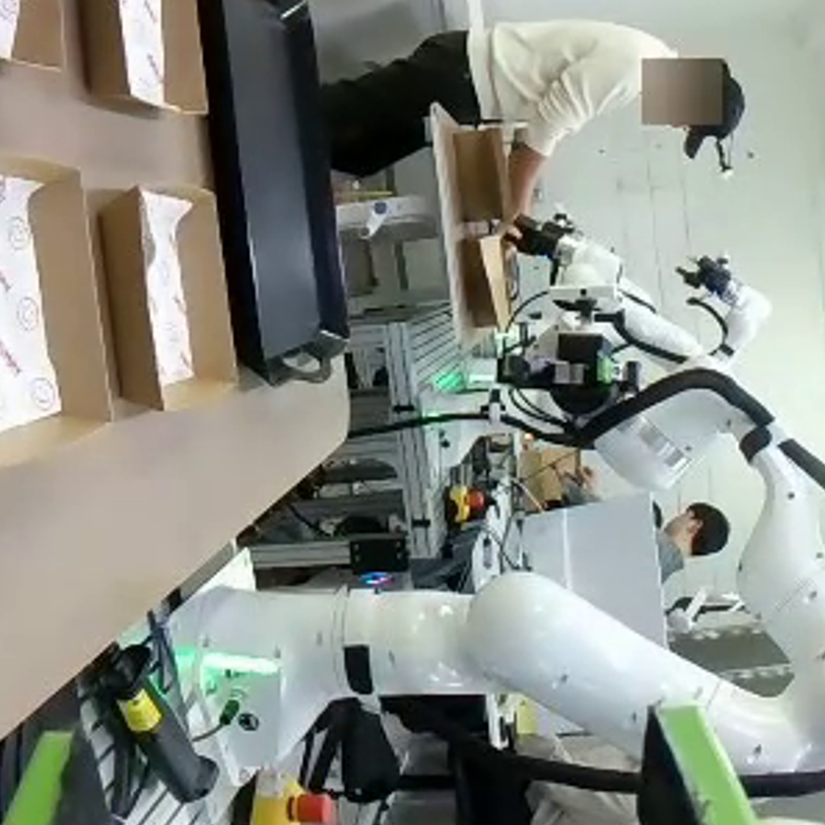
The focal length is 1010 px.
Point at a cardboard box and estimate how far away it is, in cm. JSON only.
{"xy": [148, 359], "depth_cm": 60.7}
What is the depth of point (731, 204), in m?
4.629
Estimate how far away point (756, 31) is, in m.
4.532
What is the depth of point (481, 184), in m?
2.374
